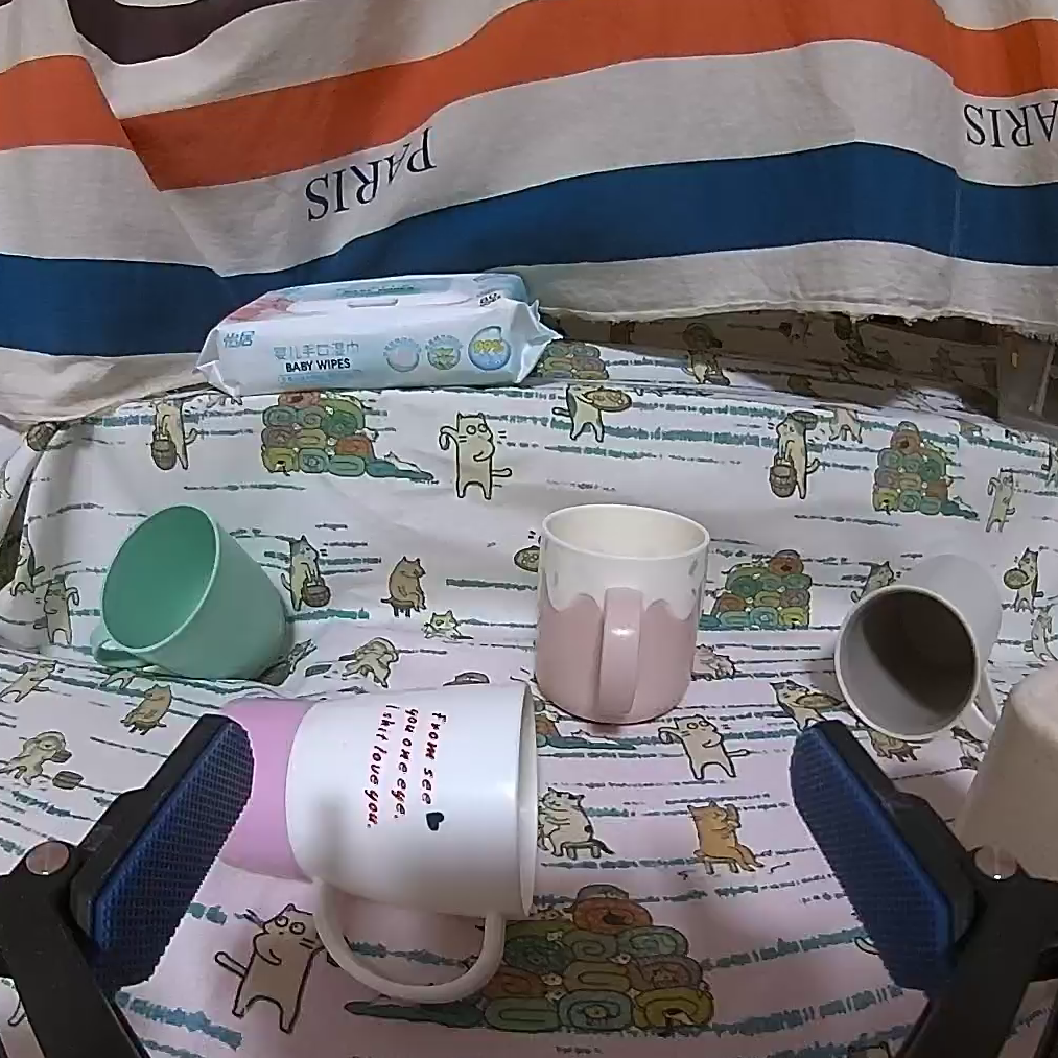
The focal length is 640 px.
In a Ken Burns effect going from the green cup to the wipes pack, does the view drift left or right?
Right.
In the camera image, which way should you move to go from the wipes pack toward the green cup, left or right?
Left.
Ranked by vertical place in the image, with rank 1 nearest the top edge, which of the green cup or the wipes pack has the higher-numbered rank?
The green cup.
